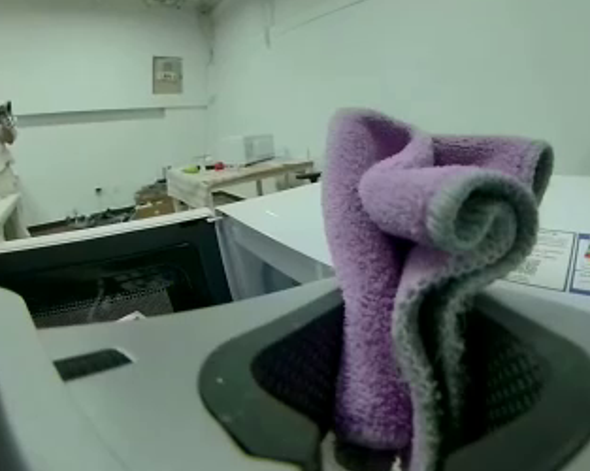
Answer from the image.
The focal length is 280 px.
- Where along the depth axis is pixel x=291, y=138, counting from the camera? Roughly is fine.
- ~298 cm
- Which is closer to the camera if you compare pixel x=555, y=377 and pixel x=351, y=172?
- pixel x=555, y=377
- Where along the depth axis is pixel x=302, y=319, counting from the camera? Roughly is fine.
- ~9 cm
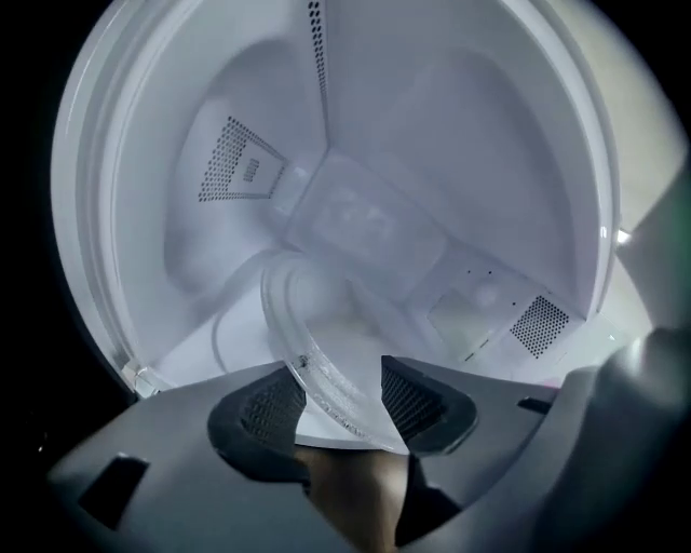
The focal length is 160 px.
- Where along the depth axis is pixel x=306, y=201, counting from the camera? Roughly is fine.
- ~25 cm
- Which is closer to the camera if you compare pixel x=401, y=193 and pixel x=254, y=217?
- pixel x=254, y=217
- Where along the depth axis is pixel x=454, y=345, counting from the camera? Roughly is fine.
- ~20 cm
